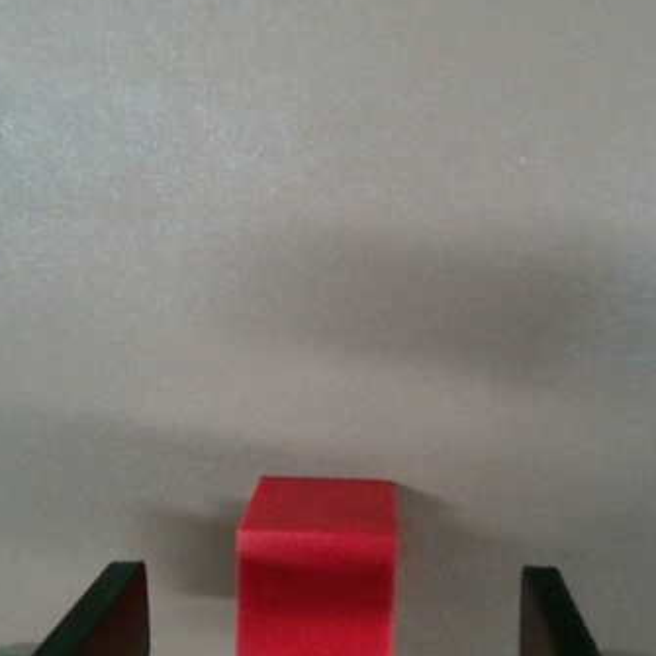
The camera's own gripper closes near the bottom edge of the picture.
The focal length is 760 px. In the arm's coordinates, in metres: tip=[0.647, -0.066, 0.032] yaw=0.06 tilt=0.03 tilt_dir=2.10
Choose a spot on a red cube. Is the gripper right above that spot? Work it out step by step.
Red cube: pixel (318, 576)
Going straight down, the gripper lands at: (334, 624)
Gap right in the image ≈ -0.002 m
Gap up in the image ≈ 0.015 m
Image right, in the arm's axes = (cos(yaw), sin(yaw)) = (cos(0.06), sin(0.06)) = (0.998, 0.060)
Image up, in the arm's axes = (-sin(yaw), cos(yaw)) = (-0.060, 0.998)
Move = gap right × image right + gap up × image up = -0.002 × (0.998, 0.060) + 0.015 × (-0.060, 0.998) = (-0.003, 0.015) m
Target = tip + move = (0.647, -0.066) + (-0.003, 0.015) = (0.644, -0.051) m
Length of the move = √((-0.003)² + 0.015²) = 0.015 m
Lined up (within 0.02 m)? 0.015 < 0.02, so yes
